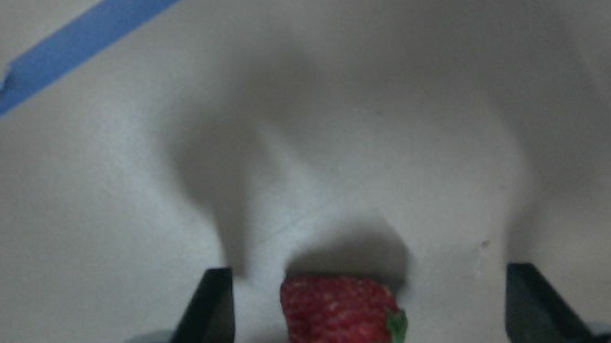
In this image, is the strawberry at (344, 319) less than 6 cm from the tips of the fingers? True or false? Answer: True.
